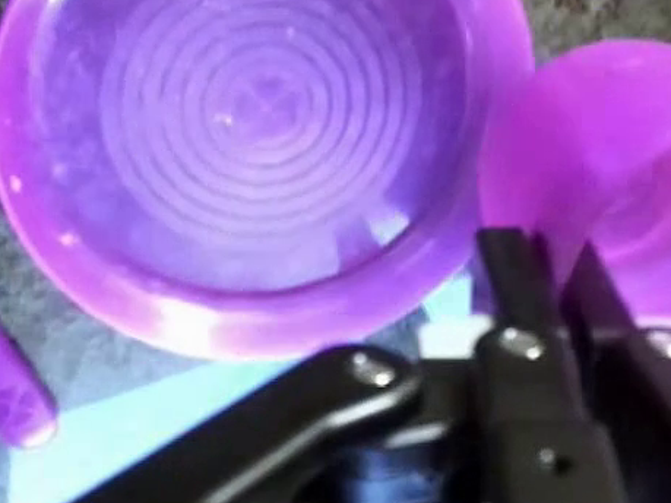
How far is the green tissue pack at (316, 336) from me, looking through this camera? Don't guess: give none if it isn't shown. none
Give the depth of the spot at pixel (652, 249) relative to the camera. 23.1 centimetres.
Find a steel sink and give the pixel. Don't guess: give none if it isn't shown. none
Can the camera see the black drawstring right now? No.
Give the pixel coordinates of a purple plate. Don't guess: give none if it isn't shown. (252, 98)
